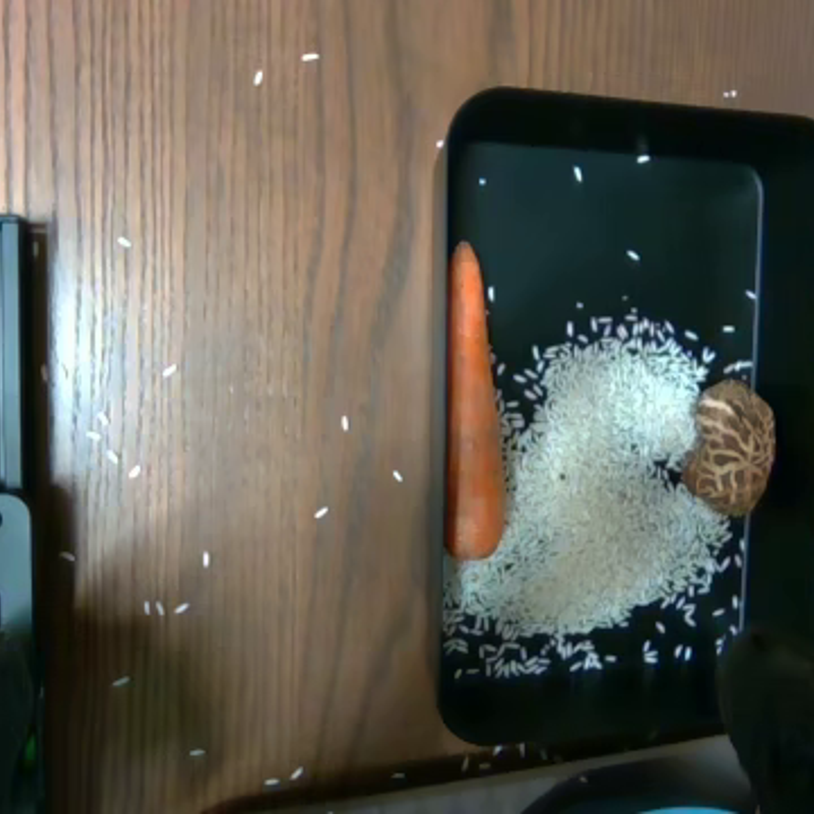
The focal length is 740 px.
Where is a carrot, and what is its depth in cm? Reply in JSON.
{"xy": [473, 426], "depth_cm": 31.1}
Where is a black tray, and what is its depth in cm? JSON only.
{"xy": [711, 188], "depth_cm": 35.2}
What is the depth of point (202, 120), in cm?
30.2
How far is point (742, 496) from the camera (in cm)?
34.0
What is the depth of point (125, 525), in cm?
30.8
